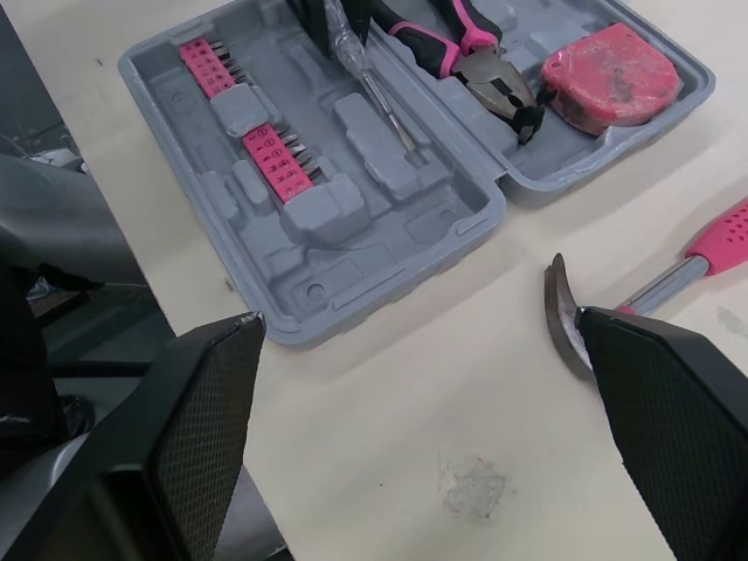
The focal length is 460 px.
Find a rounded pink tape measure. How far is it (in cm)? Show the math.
Position in the image: (608, 76)
Endpoints: (556, 111), (663, 53)
Size in pixels = √((663 − 556)² + (111 − 53)²) = 122 px
Real size ≈ 6.0 cm
Distance from the camera = focal length × real size ÷ size in pixels = 460 × 6.0 ÷ 122 = 22.6 cm
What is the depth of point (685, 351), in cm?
7.1
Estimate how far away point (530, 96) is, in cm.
22.7
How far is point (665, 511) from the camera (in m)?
0.073
